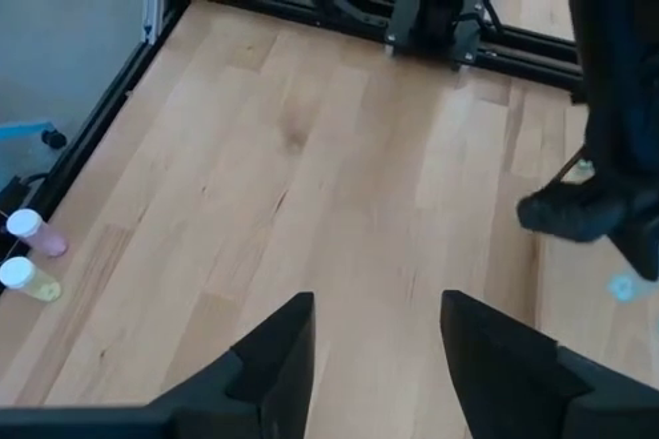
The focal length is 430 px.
(1) The pink bottle near (28, 226) — left of the gripper or not? Return JSON.
Solution: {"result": true}
(2) Distance the end effector must still advance to draw level with the pink bottle near (28, 226) (mm)? Return JSON.
Solution: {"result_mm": 273}
